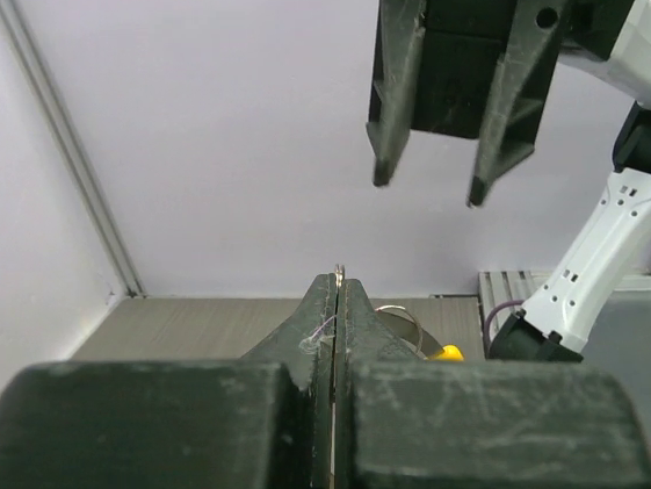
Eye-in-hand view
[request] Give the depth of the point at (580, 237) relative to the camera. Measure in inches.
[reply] The depth is 18.7 inches.
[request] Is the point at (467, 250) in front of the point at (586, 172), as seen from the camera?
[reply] No.
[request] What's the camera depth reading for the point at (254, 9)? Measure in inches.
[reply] Depth: 25.9 inches.
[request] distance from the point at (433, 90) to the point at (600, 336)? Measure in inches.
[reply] My estimate is 23.3 inches.
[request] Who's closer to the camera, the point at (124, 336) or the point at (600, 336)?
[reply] the point at (600, 336)
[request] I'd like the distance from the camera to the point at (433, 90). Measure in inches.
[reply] Its depth is about 8.8 inches.
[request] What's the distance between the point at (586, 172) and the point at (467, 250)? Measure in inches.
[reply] About 8.9 inches apart.
